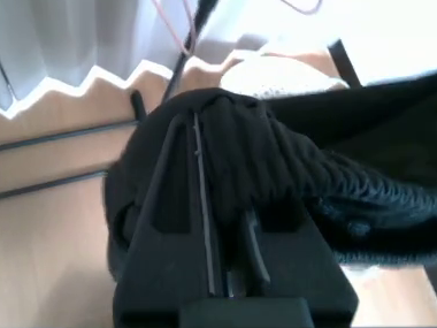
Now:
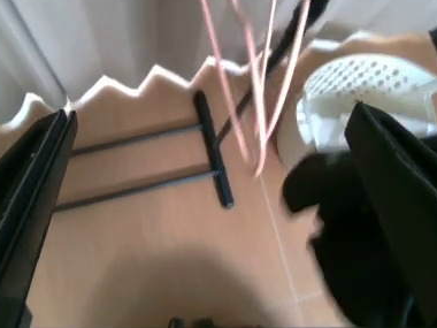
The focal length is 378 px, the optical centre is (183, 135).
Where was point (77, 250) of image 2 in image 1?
[20, 235]
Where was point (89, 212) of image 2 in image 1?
[31, 199]
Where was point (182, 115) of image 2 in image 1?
[120, 112]
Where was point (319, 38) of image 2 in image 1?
[238, 48]
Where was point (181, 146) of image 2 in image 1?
[118, 139]
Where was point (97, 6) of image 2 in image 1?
[43, 4]
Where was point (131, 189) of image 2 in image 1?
[72, 177]
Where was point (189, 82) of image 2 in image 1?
[126, 83]
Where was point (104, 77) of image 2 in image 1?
[48, 78]
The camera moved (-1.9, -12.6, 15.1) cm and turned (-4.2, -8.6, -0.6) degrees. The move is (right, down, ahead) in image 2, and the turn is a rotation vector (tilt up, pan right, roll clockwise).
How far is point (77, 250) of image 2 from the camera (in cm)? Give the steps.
Same point in image 1: (20, 235)
Lens distortion: small
Without the rotation = (20, 235) rotated by (4.2, 8.6, 0.6) degrees = (85, 200)
Parallax in y = 200 - 250 = -50 px
Pixels from centre = 200 - 135 = 65 px
Depth = (focal length * move down - pixels from centre * move ahead) / parallax = (378 * (-12.6) - 65 * 15.1) / (-50) = (-4762.8 - 981.5) / (-50) = -5744.3 / (-50) = 114.9 cm
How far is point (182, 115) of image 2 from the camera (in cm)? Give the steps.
Same point in image 1: (120, 112)
Lens distortion: small
Without the rotation = (120, 112) rotated by (4.2, 8.6, 0.6) degrees = (177, 84)
Parallax in y = 84 - 115 = -31 px
Pixels from centre = 84 - 135 = -51 px
Depth = (focal length * move down - pixels from centre * move ahead) / parallax = (378 * (-12.6) - (-51) * 15.1) / (-31) = (-4762.8 - (-770.1)) / (-31) = -3992.7 / (-31) = 128.8 cm
